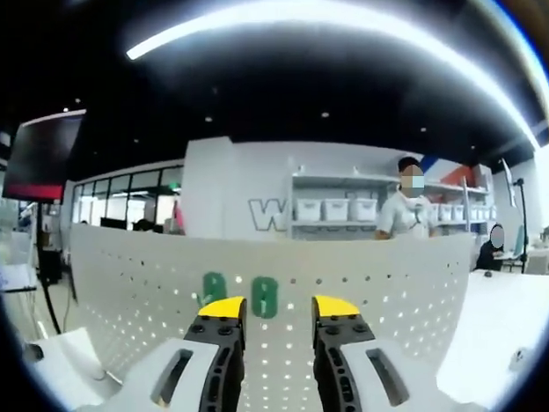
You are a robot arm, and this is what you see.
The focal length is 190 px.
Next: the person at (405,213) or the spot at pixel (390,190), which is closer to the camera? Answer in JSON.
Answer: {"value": "person at (405,213)"}
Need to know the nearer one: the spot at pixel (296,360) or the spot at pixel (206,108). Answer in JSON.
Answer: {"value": "spot at pixel (296,360)"}
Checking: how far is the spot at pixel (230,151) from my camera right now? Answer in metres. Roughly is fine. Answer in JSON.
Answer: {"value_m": 2.90}
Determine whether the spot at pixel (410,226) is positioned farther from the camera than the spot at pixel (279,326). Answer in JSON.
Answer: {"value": true}
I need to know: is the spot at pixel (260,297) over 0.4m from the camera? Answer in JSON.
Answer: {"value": false}
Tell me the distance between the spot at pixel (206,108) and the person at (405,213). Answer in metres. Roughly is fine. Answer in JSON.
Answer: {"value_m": 2.47}
